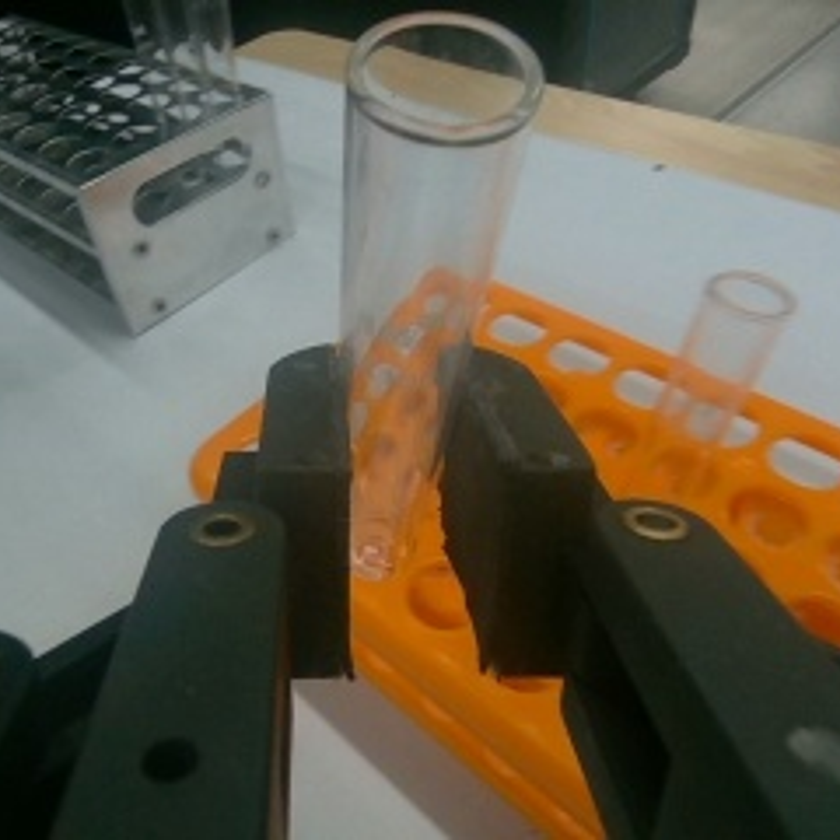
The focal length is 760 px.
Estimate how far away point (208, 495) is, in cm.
21.4
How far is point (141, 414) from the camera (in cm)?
30.7
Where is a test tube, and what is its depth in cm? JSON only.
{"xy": [750, 306], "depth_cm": 14.1}
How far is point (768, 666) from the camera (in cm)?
5.5
